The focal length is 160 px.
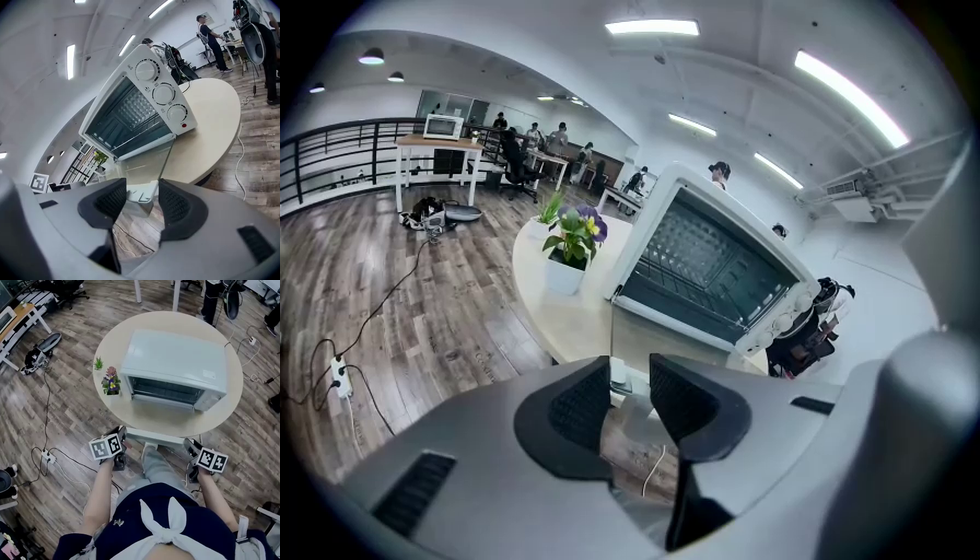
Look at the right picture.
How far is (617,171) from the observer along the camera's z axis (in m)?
4.684

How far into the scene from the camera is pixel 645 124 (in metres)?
3.911

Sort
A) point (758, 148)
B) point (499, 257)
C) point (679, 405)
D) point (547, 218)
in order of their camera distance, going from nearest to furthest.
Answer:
point (679, 405), point (547, 218), point (499, 257), point (758, 148)

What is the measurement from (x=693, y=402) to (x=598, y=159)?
18.969ft

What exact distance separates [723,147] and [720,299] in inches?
201.77

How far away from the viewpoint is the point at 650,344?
290 millimetres

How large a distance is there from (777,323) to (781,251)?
17.6 centimetres

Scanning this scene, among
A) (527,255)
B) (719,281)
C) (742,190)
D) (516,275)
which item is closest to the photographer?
(516,275)

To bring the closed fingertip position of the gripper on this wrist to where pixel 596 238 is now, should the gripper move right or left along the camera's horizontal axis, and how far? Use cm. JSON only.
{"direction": "left", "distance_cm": 5.5}

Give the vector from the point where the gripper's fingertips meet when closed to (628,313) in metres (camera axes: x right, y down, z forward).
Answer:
(-0.008, 0.022, 0.220)

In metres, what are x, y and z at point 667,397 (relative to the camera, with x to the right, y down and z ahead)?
(0.024, 0.075, 0.087)

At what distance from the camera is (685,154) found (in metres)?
3.907

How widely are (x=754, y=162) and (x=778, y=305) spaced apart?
16.981ft

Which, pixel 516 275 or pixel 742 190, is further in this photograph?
pixel 742 190

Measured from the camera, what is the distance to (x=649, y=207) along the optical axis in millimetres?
217

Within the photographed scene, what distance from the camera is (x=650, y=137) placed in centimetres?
408.7

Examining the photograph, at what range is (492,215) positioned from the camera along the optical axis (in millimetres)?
1585

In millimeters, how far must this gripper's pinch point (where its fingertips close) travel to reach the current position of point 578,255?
172

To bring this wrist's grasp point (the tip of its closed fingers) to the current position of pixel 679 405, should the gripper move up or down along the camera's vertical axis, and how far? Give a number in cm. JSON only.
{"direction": "down", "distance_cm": 1.8}

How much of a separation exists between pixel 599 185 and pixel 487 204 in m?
3.623

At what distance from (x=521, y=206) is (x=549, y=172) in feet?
6.498

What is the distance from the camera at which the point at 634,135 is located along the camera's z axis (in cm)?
397.9

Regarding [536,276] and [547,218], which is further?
[547,218]

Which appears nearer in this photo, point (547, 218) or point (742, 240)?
point (742, 240)

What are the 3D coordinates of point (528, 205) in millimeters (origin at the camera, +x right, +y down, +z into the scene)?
(-1562, -1118, 2253)

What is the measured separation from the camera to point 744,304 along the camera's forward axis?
1.225ft

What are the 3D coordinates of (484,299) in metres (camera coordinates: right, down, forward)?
(-0.942, 0.151, 0.873)
